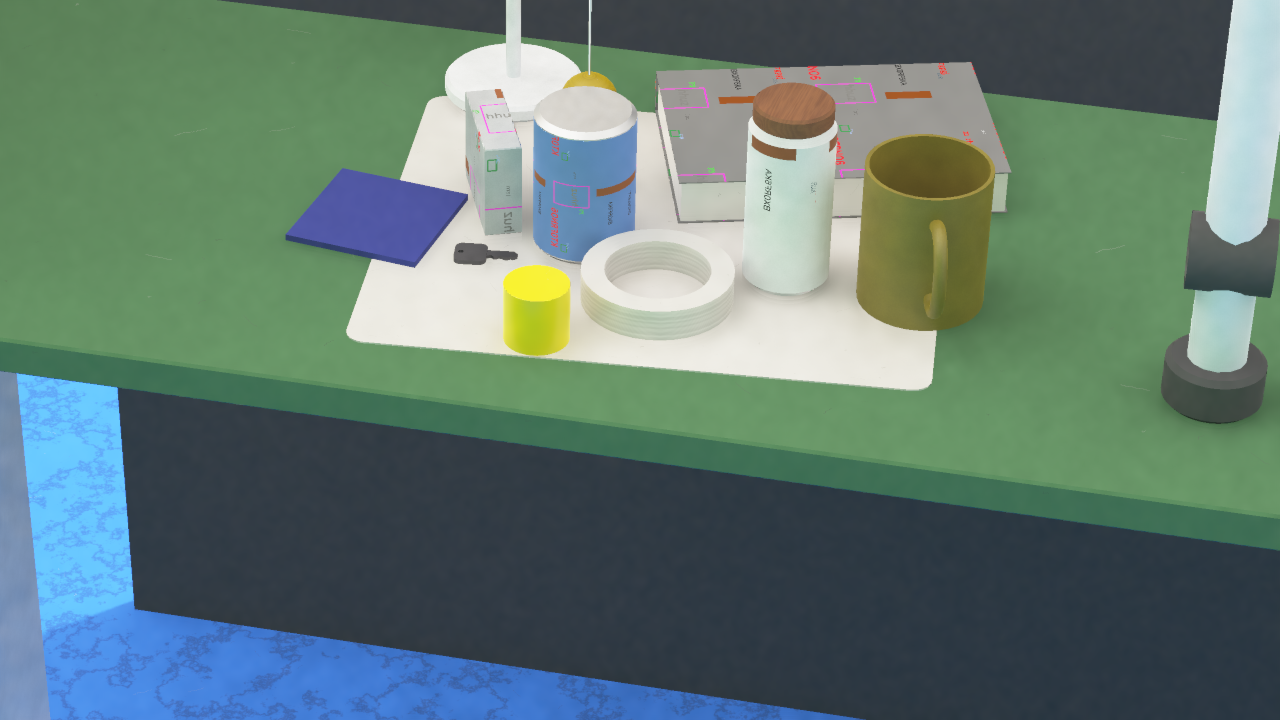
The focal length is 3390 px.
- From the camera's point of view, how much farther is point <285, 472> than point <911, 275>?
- Looks like 1.06 m.
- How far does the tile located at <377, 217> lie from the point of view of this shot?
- I'd say 2.48 m.
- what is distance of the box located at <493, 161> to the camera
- I'd say 2.44 m.
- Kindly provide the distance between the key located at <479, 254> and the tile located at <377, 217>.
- approx 0.09 m
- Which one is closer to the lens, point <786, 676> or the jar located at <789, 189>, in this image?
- The jar located at <789, 189> is in front.
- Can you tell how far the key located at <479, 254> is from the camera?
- Estimated at 2.44 m.
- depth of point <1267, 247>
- That's 2.23 m.
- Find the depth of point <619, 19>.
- 3.05 m.
